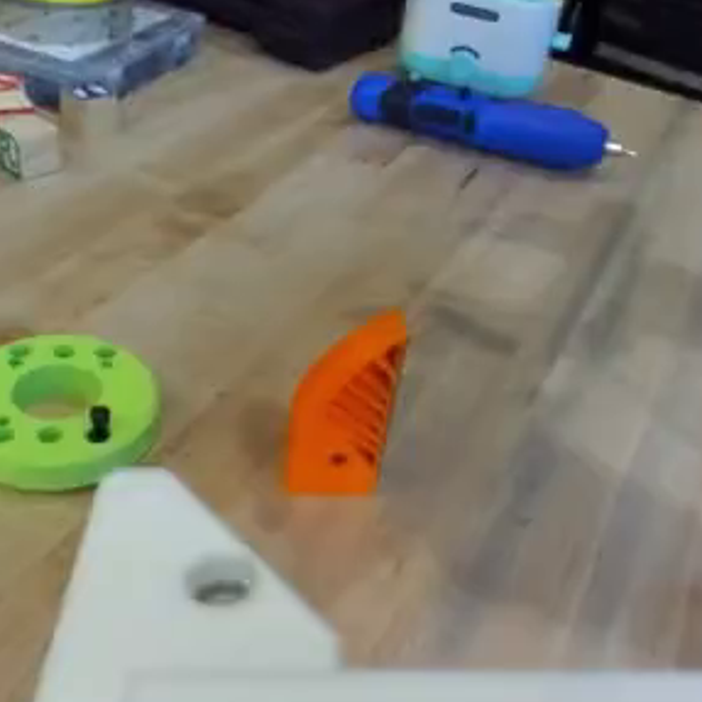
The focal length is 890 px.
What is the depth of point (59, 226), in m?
0.537
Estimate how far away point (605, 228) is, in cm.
63.7
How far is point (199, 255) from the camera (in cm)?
53.3
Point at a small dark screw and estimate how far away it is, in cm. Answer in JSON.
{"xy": [96, 424], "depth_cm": 37.1}
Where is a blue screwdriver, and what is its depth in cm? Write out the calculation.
Location: (483, 123)
Opposite edges: (353, 88), (605, 151)
Size in the image = √((605 - 353)² + (151 - 88)²) = 260 px
Real size ≈ 20.3 cm
Distance from the camera = focal length × real size / size in the image = 890 × 20.3 / 260 = 69.5 cm
